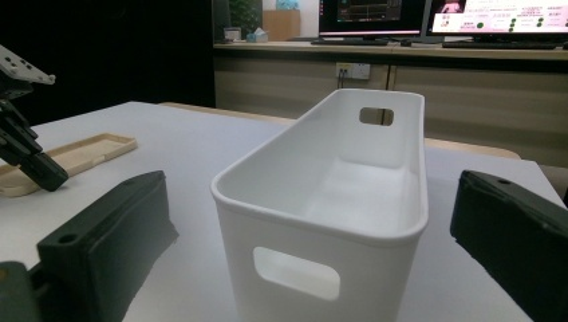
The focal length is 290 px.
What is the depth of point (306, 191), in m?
0.286
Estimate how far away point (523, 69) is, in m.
0.930
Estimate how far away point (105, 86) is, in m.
1.474
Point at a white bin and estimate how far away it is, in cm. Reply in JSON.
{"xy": [335, 188], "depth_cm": 32.5}
